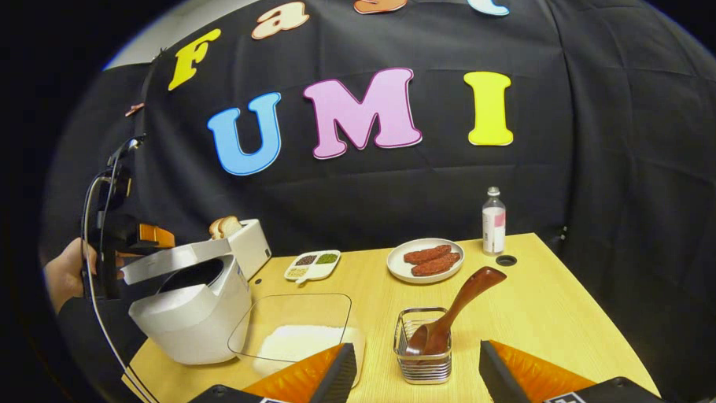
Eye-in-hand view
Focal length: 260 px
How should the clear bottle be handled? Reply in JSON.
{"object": "clear bottle", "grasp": "around the sides of the body", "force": "gentle", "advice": "keep it upright while lifting"}
If you measured from the camera, would pixel (528, 293) or the wooden spoon located at (456, 308) be closer?
The wooden spoon located at (456, 308) is closer to the camera.
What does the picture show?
A light wooden table holds a white cooker, a clear container, a wooden spoon in a wire basket, a plate of food and a bottle, in front of a black cloth with colourful letters.
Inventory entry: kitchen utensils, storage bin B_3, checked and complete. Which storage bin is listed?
The listed storage bin is B_3.
how far away is the bottle located at (492, 221) from the camera in this shot
Somewhere near 0.555 meters.
what depth is pixel (343, 116) at
Pixel (343, 116) sits about 0.785 meters away.
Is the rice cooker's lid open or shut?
The rice cooker's lid is open.
